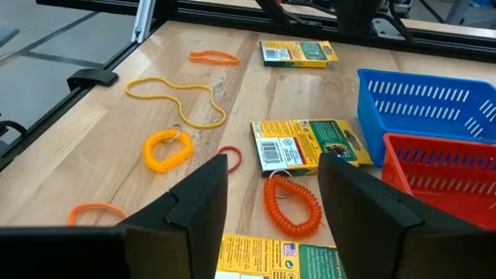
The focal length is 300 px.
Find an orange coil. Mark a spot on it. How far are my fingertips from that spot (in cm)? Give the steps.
Where the fingertips would meet: pixel (272, 165), depth ≈ 10.9 cm
Orange coil: pixel (298, 231), depth ≈ 23.6 cm
Forward = object depth − fingertip depth = 23.6 − 10.9 = 12.7 cm
Right of the fingertips ≈ 3.3 cm
Down from the fingertips ≈ 7.4 cm
Distance = √(forward² + right² + down²) = √(12.7² + 3.3² + 7.4²) = 15.1 cm
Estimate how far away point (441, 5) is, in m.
3.415
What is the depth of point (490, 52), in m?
0.507
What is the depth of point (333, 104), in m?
0.387
